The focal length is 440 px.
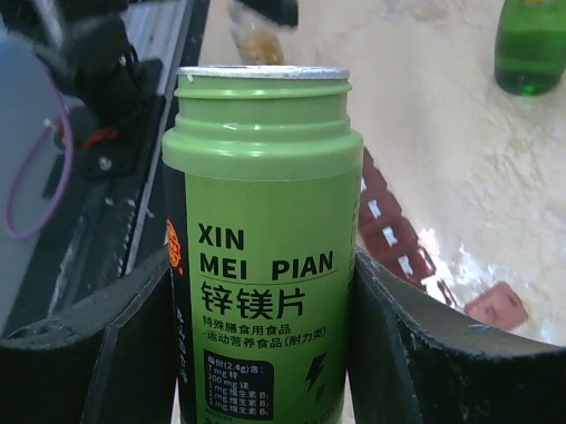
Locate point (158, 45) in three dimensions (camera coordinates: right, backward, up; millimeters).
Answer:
(-180, -618, 242)

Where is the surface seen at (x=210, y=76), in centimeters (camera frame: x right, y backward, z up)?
(-1.5, -8.7, 2.7)

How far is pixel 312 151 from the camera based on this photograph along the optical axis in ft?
0.29

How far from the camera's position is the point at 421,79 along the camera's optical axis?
18.40 inches

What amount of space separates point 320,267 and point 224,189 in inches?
1.10

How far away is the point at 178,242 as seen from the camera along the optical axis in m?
0.10

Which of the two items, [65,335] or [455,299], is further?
[455,299]

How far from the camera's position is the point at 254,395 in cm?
10.3

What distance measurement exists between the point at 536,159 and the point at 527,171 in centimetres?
1.6

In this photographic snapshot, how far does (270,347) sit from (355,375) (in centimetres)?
3.3

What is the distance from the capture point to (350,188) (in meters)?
0.10

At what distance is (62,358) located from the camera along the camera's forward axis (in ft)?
0.18

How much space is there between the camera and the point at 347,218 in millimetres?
101

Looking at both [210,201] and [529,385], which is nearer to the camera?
[529,385]

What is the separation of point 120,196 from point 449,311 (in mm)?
436

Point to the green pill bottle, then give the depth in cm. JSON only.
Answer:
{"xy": [260, 179], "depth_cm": 8.7}

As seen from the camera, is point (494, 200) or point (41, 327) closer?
point (41, 327)

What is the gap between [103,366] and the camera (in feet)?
0.23
